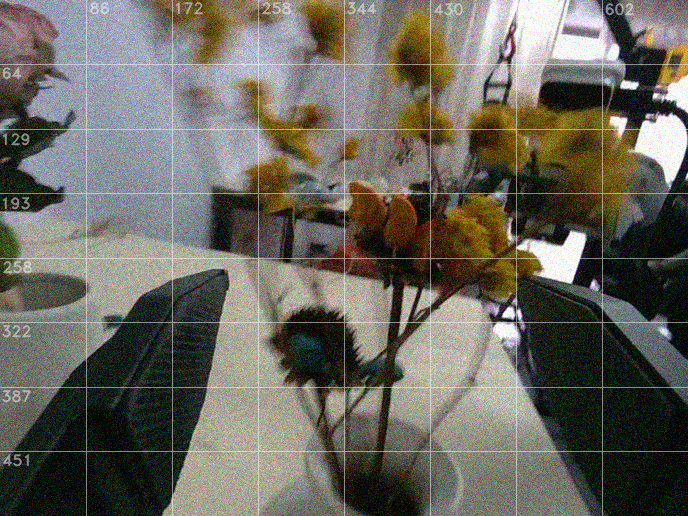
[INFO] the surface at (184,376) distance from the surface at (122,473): 2 centimeters
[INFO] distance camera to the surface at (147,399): 6 centimeters
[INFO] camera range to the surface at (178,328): 7 centimeters
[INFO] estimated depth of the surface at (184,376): 7 centimeters
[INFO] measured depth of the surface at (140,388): 6 centimeters
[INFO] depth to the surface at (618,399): 7 centimeters
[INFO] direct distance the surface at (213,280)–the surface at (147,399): 3 centimeters
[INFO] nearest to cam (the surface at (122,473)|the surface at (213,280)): The surface at (122,473)
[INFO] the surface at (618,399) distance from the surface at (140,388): 7 centimeters
